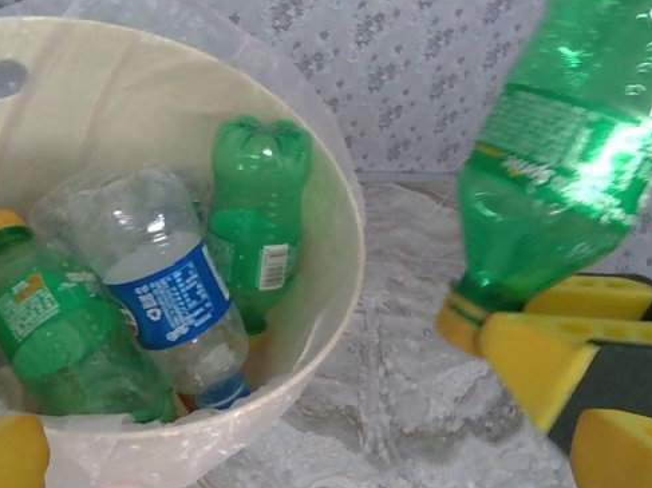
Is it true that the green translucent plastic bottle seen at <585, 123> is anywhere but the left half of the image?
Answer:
yes
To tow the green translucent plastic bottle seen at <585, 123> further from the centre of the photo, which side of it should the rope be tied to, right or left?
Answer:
right
